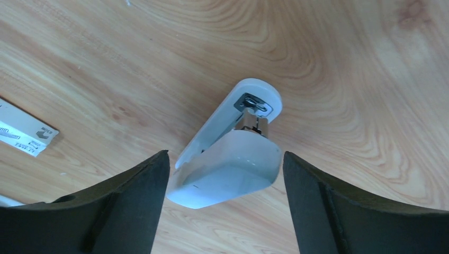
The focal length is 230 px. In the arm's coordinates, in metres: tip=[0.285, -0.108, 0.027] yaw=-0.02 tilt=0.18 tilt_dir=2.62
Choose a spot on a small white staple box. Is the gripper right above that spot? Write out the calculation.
Small white staple box: at (25, 132)
Spot straight below the gripper: (226, 155)
Gap right in the picture ~ -0.149 m
Gap up in the picture ~ -0.005 m (measured in the arm's xy plane; from this camera angle, the point appears above the landing spot)
Picture right, in the arm's axes = (cos(yaw), sin(yaw)) = (cos(-0.02), sin(-0.02)) = (1.000, -0.020)
Picture up, in the arm's axes = (-sin(yaw), cos(yaw)) = (0.020, 1.000)
Move = gap right * picture right + gap up * picture up = -0.149 * (1.000, -0.020) + (-0.005) * (0.020, 1.000) = (-0.149, -0.002) m
New position = tip + move = (0.285, -0.108) + (-0.149, -0.002) = (0.136, -0.110) m
Length of the move = sqrt((-0.149)**2 + (-0.002)**2) = 0.149 m
Lined up (within 0.02 m)? 0.149 >= 0.02, so no
